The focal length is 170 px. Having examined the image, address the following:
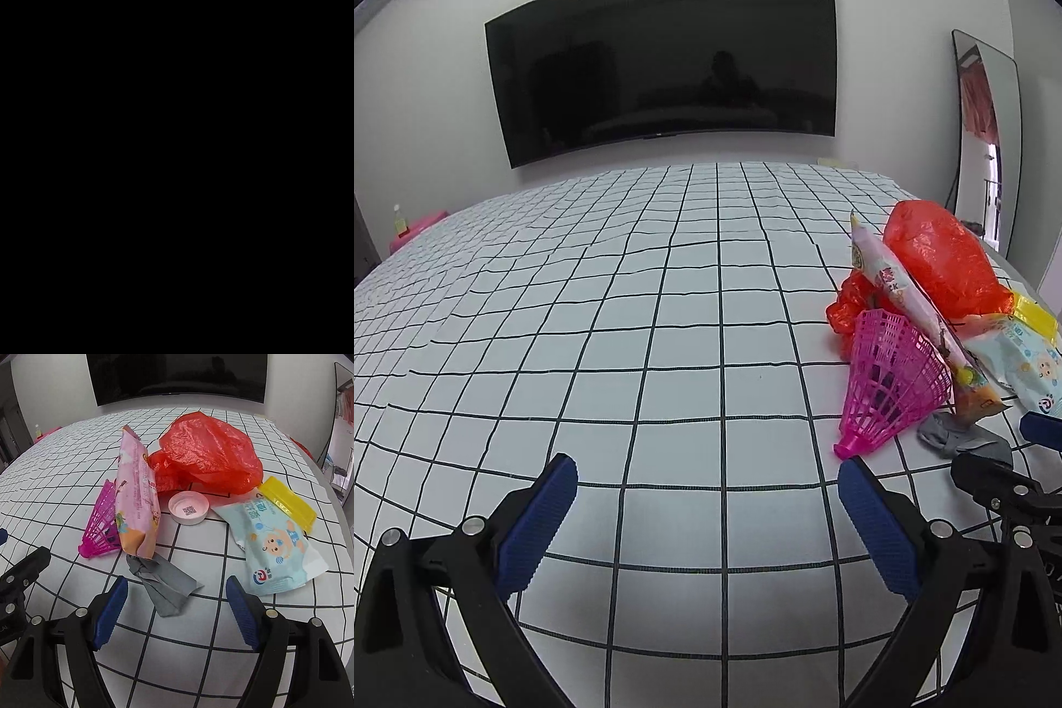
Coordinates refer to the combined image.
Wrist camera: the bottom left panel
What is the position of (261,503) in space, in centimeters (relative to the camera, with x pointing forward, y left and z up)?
(12.7, -7.0, 2.4)

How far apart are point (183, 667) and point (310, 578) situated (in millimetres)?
116

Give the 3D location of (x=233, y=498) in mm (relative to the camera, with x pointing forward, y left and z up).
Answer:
(182, -65, 37)

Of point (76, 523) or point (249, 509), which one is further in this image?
point (76, 523)

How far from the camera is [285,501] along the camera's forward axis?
0.384ft

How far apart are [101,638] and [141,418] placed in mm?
560

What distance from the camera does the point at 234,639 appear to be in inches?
3.86

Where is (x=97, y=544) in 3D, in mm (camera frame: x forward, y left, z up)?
(139, 72, -12)

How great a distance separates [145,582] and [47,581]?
11.2 cm

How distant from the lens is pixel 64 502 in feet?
0.674

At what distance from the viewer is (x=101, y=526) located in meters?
0.140

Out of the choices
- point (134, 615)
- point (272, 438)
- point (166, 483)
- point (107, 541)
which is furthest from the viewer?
point (272, 438)

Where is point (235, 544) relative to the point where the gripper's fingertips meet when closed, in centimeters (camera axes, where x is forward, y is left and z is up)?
(2.0, -5.3, 3.1)

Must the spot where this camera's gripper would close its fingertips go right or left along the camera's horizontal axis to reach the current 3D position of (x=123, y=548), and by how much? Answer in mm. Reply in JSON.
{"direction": "left", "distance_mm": 32}

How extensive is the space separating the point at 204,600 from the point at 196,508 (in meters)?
0.091

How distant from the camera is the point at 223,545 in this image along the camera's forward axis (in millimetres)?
147

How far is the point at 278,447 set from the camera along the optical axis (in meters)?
0.278

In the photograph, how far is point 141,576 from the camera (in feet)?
0.406

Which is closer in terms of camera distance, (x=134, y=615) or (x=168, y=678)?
(x=168, y=678)

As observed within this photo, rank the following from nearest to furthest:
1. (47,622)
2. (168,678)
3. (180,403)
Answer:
(47,622) → (168,678) → (180,403)

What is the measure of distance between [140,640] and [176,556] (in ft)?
0.252

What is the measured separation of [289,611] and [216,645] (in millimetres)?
67

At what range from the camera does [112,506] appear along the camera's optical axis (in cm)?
12.8

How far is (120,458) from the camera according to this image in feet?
0.419

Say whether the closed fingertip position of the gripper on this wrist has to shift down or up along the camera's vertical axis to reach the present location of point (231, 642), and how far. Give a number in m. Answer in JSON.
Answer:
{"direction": "down", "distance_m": 0.037}

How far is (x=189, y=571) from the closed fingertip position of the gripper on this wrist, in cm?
1.5

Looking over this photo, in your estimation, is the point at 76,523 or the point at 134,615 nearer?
the point at 134,615
